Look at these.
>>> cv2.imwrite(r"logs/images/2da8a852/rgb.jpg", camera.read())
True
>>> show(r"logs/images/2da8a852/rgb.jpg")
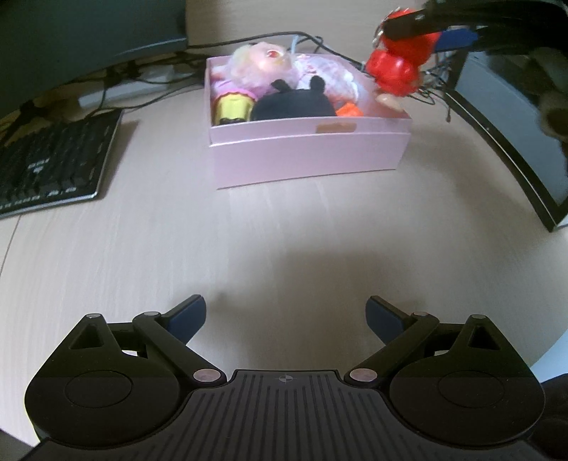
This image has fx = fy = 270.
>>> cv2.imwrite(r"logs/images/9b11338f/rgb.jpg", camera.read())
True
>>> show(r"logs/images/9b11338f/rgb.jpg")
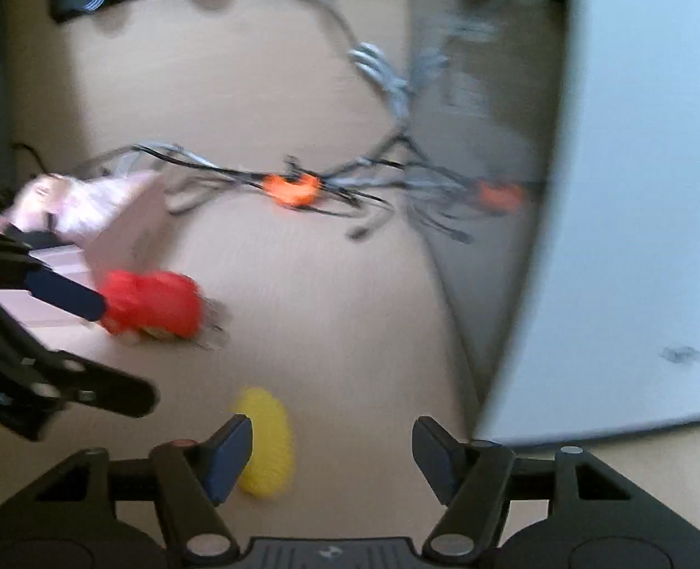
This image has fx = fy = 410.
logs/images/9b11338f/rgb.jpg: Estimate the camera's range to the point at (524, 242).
5.9 inches or so.
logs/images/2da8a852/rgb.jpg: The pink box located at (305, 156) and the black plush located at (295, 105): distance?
About 2.0 inches.
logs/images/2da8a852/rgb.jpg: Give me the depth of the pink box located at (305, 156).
Its depth is about 9.1 inches.
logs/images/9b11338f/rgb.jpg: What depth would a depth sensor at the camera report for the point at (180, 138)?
Its depth is about 19.9 inches.
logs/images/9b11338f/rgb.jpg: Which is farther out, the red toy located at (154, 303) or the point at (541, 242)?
That would be the red toy located at (154, 303).
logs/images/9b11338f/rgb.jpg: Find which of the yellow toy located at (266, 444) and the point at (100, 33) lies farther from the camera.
The more distant is the point at (100, 33).
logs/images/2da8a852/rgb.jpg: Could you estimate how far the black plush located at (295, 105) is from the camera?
Somewhere near 8.8 inches.
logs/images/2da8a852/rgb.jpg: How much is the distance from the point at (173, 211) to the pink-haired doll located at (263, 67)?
My estimate is 7.0 inches.
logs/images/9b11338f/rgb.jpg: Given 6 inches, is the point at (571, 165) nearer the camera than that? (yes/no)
Yes
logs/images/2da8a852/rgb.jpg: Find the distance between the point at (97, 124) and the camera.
The depth is 9.3 inches.
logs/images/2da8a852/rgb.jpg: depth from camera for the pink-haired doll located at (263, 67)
It's roughly 9.6 inches from the lens.
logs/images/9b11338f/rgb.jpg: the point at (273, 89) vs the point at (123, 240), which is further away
I think the point at (273, 89).
